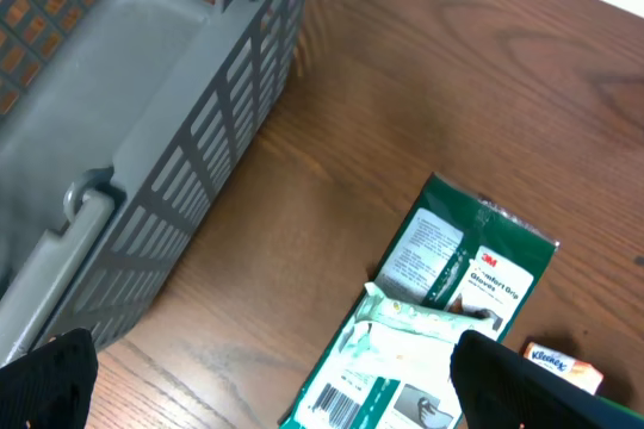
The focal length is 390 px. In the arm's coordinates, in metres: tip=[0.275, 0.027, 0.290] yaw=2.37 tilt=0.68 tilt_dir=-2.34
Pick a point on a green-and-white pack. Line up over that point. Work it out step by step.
Green-and-white pack: pixel (466, 257)
Spot straight below the gripper: (267, 314)
Gap right in the image ≈ 0.196 m
Gap up in the image ≈ 0.057 m
Image right, in the arm's axes = (cos(yaw), sin(yaw)) = (cos(2.37), sin(2.37)) = (-0.717, 0.697)
Image up, in the arm's axes = (-sin(yaw), cos(yaw)) = (-0.697, -0.717)
Move = gap right × image right + gap up × image up = 0.196 × (-0.717, 0.697) + 0.057 × (-0.697, -0.717) = (-0.180, 0.096) m
Target = tip + move = (0.275, 0.027) + (-0.180, 0.096) = (0.095, 0.123) m
Length of the move = √((-0.180)² + 0.096²) = 0.204 m
Lined up before the move (within 0.02 m)? 0.204 ≥ 0.02, so no
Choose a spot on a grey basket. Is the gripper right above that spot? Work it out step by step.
Grey basket: pixel (67, 149)
Spot straight below the gripper: (267, 314)
Gap right in the image ≈ -0.213 m
Gap up in the image ≈ 0.164 m
Image right, in the arm's axes = (cos(yaw), sin(yaw)) = (cos(2.37), sin(2.37)) = (-0.717, 0.697)
Image up, in the arm's axes = (-sin(yaw), cos(yaw)) = (-0.697, -0.717)
Move = gap right × image right + gap up × image up = -0.213 × (-0.717, 0.697) + 0.164 × (-0.697, -0.717) = (0.038, -0.266) m
Target = tip + move = (0.275, 0.027) + (0.038, -0.266) = (0.313, -0.239) m
Length of the move = √(0.038² + (-0.266)²) = 0.269 m
Lined up (within 0.02 m)? 0.269 ≥ 0.02, so no
